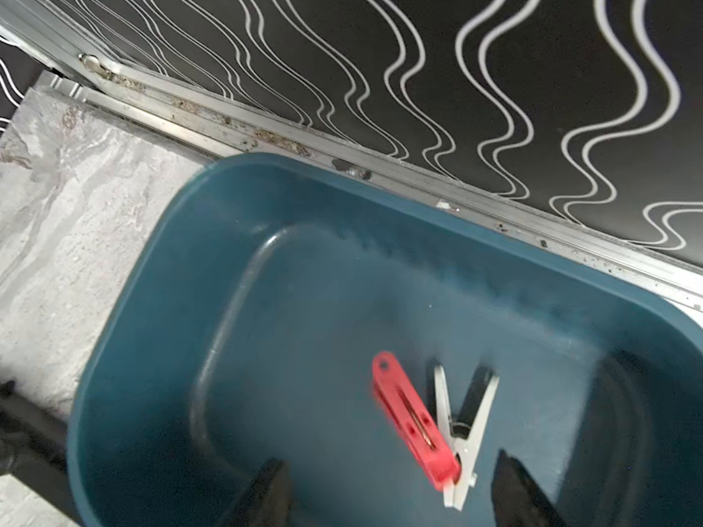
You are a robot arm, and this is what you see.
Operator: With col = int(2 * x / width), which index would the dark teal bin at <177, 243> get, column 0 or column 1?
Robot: column 0
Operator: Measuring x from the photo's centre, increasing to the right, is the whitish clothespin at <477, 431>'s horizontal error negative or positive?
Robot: positive
